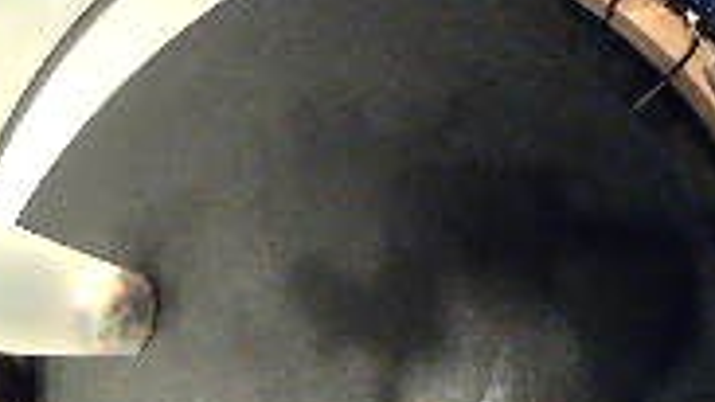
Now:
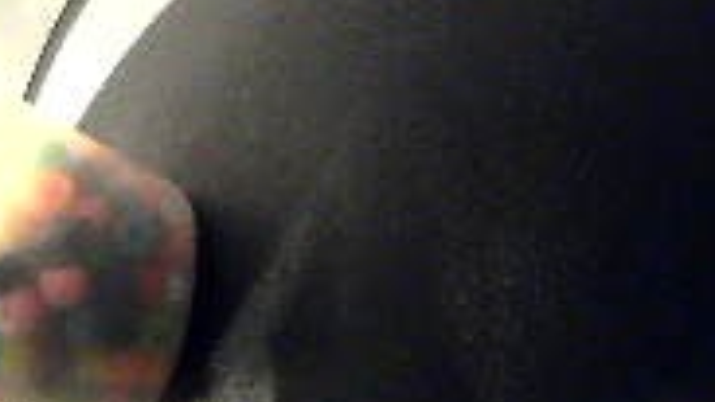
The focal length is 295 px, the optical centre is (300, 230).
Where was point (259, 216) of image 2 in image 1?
[169, 283]
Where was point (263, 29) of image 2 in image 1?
[163, 203]
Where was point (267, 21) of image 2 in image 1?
[164, 198]
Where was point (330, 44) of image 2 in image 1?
[183, 224]
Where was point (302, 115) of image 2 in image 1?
[177, 252]
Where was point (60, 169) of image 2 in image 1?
[118, 280]
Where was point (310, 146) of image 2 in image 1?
[179, 263]
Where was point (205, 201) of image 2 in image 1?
[153, 279]
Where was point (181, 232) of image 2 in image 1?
[149, 290]
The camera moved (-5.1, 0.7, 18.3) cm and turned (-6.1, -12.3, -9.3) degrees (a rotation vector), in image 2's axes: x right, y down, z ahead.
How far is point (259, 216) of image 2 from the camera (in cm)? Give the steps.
In image 1: (169, 283)
Lens distortion: too large to triangulate
Depth ≈ 6.4 cm
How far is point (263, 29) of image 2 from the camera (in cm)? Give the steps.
In image 1: (163, 203)
Lens distortion: too large to triangulate
Depth ≈ 10.3 cm
